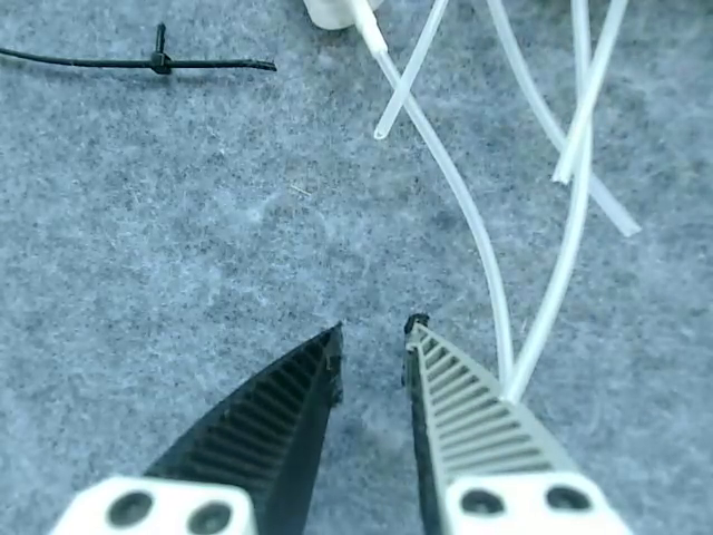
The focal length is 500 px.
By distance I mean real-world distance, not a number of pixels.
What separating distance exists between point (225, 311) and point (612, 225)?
101 millimetres

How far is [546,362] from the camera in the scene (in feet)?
0.40

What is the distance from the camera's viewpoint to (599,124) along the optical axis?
4.76 inches

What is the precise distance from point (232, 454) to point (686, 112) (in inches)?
4.86

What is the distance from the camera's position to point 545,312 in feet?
0.40

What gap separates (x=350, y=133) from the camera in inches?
5.24

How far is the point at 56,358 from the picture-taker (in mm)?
150

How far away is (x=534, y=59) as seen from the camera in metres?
0.12

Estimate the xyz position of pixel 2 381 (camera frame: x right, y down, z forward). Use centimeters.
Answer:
(-10.8, 3.5, 15.4)

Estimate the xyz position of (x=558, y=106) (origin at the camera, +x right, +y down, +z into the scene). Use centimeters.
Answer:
(4.9, -3.9, 12.3)

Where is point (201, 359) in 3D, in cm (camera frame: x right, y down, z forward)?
(-4.3, 2.6, 14.1)

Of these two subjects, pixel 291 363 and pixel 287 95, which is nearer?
pixel 291 363

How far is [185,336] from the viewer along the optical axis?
0.465ft

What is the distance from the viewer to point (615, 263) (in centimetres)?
12.0

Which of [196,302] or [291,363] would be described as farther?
[196,302]

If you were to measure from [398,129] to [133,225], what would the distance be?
0.08 meters

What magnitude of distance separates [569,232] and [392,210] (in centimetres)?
4.3

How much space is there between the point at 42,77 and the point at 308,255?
0.330 feet

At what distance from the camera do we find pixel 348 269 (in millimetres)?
132

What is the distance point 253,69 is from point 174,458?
0.10m

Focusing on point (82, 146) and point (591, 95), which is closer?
point (591, 95)
